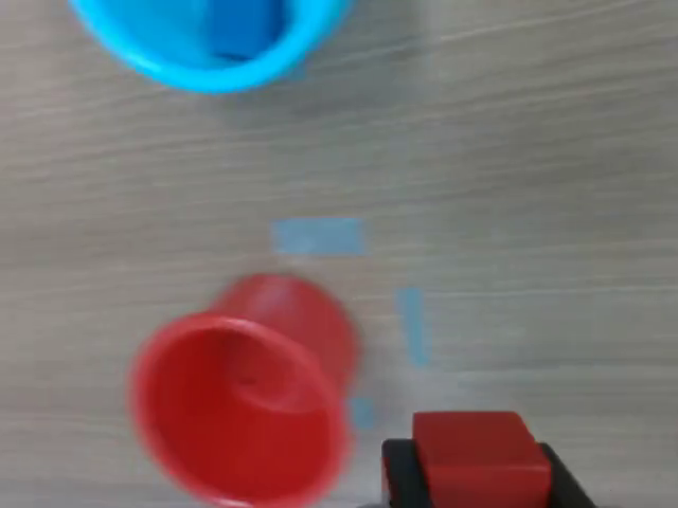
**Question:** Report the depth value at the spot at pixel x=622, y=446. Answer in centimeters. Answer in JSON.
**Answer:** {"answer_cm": 31.7}

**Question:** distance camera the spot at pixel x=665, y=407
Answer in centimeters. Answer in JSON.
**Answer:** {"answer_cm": 30.6}

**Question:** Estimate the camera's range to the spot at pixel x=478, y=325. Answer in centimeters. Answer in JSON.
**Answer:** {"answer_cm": 31.2}

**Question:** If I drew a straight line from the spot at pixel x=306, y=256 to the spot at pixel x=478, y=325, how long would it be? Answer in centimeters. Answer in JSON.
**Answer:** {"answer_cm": 9.0}

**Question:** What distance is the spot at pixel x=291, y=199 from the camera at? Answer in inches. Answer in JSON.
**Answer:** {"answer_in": 12.2}

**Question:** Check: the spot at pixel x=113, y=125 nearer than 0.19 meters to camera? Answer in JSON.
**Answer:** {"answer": false}

